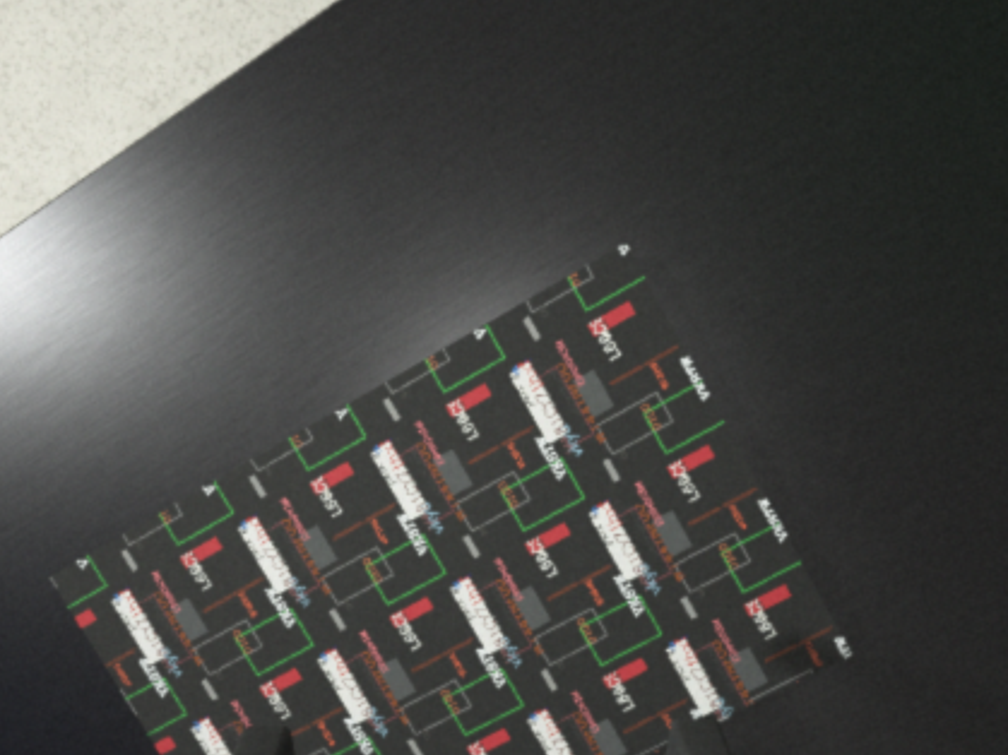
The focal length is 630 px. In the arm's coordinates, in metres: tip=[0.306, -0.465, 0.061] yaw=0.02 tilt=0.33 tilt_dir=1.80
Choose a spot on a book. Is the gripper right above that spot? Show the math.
Book: at (463, 587)
Spot straight below the gripper: (501, 555)
Error right in the image ≈ -0.014 m
Error up in the image ≈ -0.012 m
Image right, in the arm's axes = (cos(yaw), sin(yaw)) = (cos(0.02), sin(0.02)) = (1.000, 0.020)
Image up, in the arm's axes = (-sin(yaw), cos(yaw)) = (-0.020, 1.000)
Move = error right * image right + error up * image up = -0.014 * (1.000, 0.020) + (-0.012) * (-0.020, 1.000) = (-0.014, -0.012) m
Target = tip + move = (0.306, -0.465) + (-0.014, -0.012) = (0.292, -0.477) m
Distance to move = sqrt((-0.014)^2 + (-0.012)^2) = 0.018 m
Lined up (within 0.02 m)? 0.018 < 0.02, so yes
